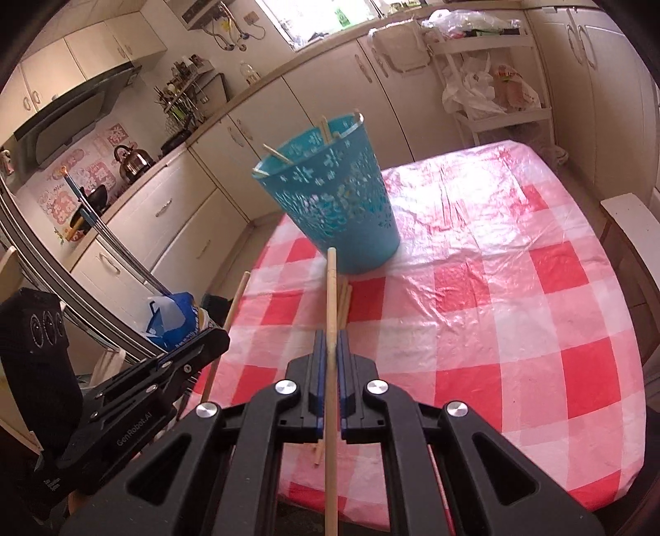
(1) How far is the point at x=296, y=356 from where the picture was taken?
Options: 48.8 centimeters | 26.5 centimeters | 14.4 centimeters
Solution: 26.5 centimeters
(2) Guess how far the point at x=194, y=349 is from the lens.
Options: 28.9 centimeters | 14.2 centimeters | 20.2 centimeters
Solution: 14.2 centimeters
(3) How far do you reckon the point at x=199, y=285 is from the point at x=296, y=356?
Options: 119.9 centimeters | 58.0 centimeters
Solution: 119.9 centimeters
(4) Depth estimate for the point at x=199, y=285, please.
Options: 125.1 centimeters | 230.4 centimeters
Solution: 125.1 centimeters
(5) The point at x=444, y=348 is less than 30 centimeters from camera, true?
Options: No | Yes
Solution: Yes
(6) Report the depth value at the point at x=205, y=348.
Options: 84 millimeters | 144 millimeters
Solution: 144 millimeters
